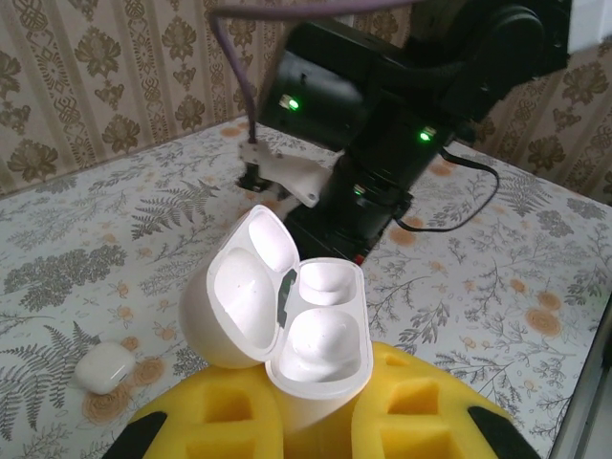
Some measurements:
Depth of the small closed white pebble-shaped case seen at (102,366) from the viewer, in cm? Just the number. 34.3
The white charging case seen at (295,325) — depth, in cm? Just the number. 8.2
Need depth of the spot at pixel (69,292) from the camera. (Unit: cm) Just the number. 42.5
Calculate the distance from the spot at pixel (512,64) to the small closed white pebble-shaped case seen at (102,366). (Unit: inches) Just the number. 15.5
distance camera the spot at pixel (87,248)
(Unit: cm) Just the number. 47.8
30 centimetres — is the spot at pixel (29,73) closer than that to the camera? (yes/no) no
